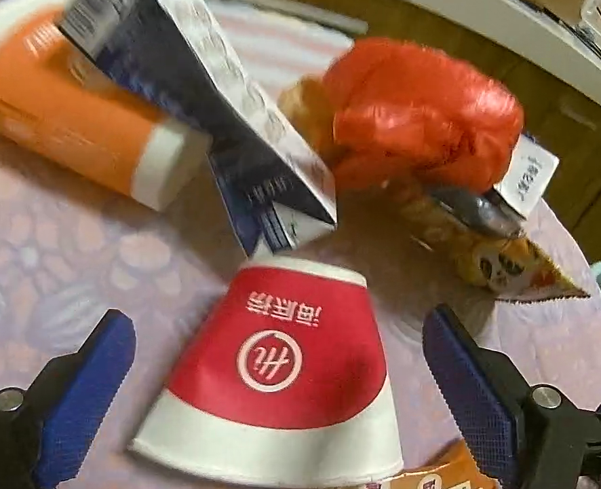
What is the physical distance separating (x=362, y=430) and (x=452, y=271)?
5.06 inches

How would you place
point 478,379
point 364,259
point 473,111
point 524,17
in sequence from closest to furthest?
point 478,379 → point 473,111 → point 364,259 → point 524,17

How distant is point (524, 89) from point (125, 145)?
0.531m

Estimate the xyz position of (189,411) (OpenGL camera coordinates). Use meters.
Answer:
(-0.033, -0.051, -0.116)

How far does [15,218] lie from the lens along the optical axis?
0.470 feet

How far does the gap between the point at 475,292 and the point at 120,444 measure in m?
0.202

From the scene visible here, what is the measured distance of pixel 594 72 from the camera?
450 mm

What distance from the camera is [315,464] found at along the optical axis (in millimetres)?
123

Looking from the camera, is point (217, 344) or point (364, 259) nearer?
point (217, 344)

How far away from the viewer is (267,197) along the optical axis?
0.485 feet

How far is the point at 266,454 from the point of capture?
118 millimetres

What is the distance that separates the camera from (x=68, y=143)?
13.9cm

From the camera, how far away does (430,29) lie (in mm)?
380

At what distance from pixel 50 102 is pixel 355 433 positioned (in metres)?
0.165

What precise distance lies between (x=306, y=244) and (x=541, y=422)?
145 mm

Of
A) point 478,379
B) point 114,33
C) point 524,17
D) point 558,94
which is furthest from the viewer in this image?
point 558,94

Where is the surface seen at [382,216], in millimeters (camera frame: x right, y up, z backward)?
(47, 15, -234)

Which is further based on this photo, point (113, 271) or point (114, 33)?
point (113, 271)

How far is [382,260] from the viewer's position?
0.216 metres

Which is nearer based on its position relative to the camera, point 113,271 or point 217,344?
point 217,344

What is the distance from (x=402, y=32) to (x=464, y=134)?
292 millimetres

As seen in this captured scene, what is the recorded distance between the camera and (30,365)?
120mm

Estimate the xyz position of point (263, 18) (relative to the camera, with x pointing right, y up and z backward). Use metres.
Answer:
(-0.029, 0.183, -0.304)
